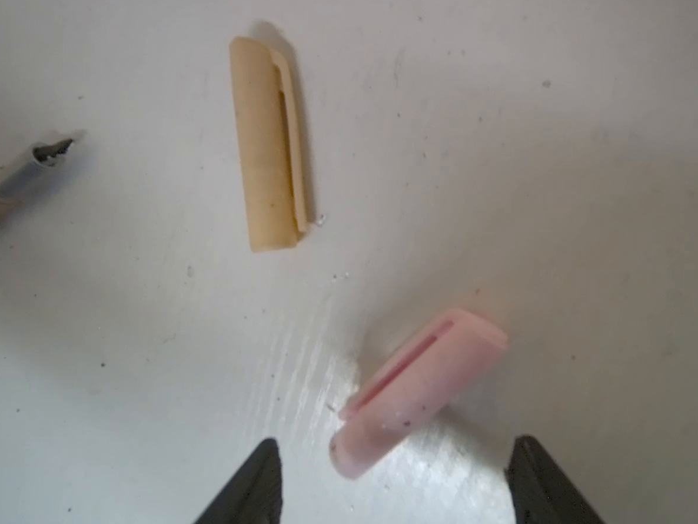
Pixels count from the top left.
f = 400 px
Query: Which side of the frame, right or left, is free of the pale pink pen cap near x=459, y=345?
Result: Left
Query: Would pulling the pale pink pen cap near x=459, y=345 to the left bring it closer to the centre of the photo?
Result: Yes
